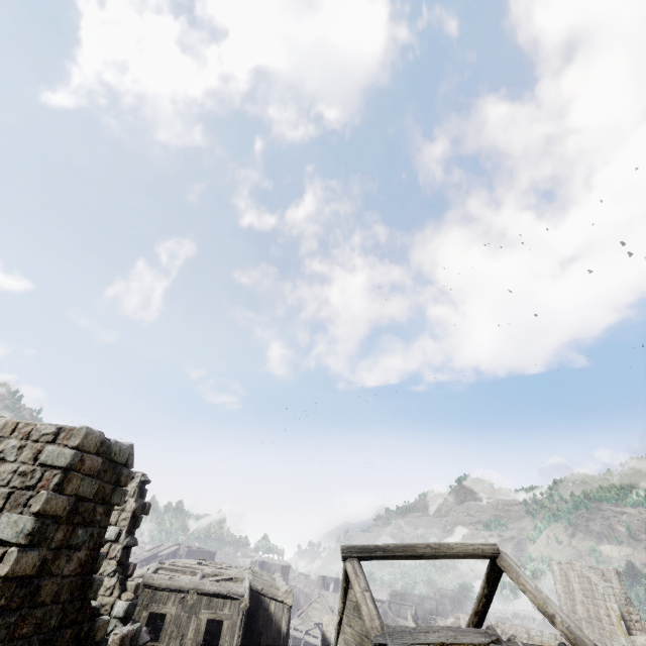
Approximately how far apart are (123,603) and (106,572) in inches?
41.5

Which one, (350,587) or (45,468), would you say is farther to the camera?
(350,587)

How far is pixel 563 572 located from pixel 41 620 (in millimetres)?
44988

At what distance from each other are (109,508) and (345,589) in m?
7.70

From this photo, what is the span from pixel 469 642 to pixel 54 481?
925cm

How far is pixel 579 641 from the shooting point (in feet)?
23.9

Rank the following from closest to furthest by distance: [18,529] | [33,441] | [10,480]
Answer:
[18,529] → [10,480] → [33,441]

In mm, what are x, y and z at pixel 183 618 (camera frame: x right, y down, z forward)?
(-5772, 12190, 13336)

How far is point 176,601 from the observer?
1362 cm

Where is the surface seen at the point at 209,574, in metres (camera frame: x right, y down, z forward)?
(-5.59, 12.41, 15.91)

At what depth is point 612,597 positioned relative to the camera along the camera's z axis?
25.6 m

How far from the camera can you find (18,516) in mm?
5645

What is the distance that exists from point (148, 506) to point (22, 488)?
5.95 m

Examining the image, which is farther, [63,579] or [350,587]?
[350,587]

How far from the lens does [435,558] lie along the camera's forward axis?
10.3m

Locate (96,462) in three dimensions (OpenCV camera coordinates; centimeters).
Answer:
(-476, 294, 678)

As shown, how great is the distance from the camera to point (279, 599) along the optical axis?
631 inches

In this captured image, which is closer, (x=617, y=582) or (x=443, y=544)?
(x=443, y=544)

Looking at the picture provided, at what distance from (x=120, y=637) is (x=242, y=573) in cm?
1283

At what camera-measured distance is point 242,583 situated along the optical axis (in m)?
15.7

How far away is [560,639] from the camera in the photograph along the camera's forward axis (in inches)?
1245

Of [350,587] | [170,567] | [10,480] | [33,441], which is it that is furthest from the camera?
[170,567]

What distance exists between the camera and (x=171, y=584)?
13.8 metres
